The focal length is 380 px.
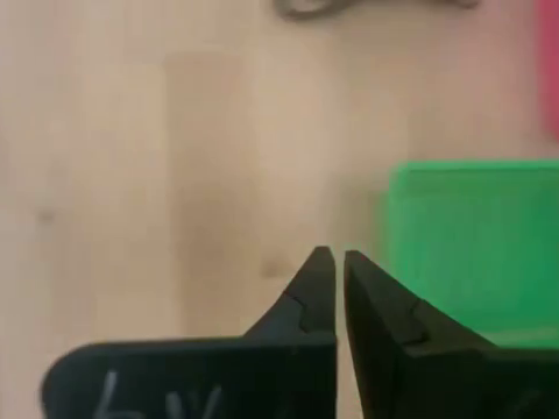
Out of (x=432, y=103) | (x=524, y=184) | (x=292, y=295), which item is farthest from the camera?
(x=432, y=103)

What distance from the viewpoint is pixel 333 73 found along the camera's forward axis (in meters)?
0.22

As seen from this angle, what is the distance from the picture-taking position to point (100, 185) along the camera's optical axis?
0.21m

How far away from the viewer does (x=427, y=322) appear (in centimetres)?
6.3

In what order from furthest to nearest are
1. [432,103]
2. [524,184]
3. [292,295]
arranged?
1. [432,103]
2. [524,184]
3. [292,295]

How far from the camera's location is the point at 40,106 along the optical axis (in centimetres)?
21.2

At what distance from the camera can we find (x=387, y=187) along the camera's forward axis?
0.23 meters

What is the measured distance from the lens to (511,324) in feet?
0.75

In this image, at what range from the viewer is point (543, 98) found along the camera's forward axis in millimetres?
231

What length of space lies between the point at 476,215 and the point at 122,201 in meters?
0.21

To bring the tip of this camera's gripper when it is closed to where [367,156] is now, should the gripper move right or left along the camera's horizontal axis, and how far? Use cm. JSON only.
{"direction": "right", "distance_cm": 3.1}

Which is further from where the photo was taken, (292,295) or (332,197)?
(332,197)

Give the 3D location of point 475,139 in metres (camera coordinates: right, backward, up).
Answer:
(0.123, -0.228, 0.044)

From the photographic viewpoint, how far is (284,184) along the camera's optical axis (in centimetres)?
22.0

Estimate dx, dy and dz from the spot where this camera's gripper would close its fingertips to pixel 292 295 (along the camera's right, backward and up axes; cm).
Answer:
(-1.8, 3.3, 0.2)

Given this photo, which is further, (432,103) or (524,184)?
(432,103)

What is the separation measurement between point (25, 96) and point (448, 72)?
23.9cm

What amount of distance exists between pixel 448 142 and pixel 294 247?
0.379ft

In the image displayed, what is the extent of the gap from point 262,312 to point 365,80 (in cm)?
14.9

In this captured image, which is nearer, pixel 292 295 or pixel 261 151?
pixel 292 295

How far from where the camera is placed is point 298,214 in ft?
0.73

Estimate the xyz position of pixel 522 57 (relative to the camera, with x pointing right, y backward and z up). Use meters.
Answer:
(0.156, -0.229, 0.098)

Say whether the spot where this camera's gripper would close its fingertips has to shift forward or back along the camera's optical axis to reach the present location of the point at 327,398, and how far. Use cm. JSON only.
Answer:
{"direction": "back", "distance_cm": 6.9}

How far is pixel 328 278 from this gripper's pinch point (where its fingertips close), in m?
0.03

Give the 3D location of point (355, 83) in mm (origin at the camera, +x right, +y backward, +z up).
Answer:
(46, -223, 75)

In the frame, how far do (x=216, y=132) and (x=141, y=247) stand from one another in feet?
0.25

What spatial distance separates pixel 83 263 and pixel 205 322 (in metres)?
0.07
